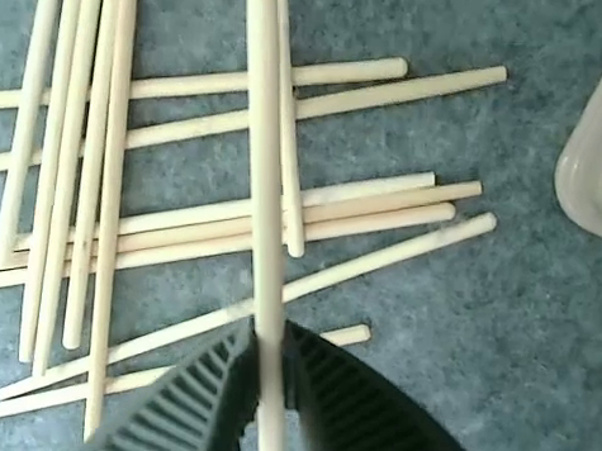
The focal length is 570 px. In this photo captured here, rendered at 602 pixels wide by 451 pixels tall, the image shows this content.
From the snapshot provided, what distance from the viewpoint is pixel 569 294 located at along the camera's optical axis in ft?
0.62

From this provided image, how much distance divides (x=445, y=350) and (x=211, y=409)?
0.12 meters

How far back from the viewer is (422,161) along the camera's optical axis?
0.617ft

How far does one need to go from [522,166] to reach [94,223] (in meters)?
0.14

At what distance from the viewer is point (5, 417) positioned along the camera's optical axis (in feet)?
0.71

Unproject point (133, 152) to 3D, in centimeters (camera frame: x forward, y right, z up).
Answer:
(19.7, -5.7, 2.5)

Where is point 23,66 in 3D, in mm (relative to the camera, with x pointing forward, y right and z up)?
(196, -92, 53)

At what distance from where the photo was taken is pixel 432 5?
18.1 centimetres

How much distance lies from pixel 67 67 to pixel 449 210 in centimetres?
13.2

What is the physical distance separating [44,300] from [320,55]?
0.411 ft

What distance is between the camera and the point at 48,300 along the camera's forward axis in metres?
0.20

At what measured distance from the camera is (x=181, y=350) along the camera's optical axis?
20.7 centimetres

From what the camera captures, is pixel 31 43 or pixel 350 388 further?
pixel 31 43

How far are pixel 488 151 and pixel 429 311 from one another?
5.7cm

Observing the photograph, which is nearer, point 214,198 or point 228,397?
point 228,397

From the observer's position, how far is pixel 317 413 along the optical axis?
0.326 feet

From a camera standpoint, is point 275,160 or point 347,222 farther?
point 347,222

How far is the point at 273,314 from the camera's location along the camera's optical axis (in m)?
0.13

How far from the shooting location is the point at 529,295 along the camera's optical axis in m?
0.19

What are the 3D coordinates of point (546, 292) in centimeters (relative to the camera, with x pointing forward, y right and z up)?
(19.1, 8.3, -2.2)

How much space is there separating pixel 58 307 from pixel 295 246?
0.09 meters
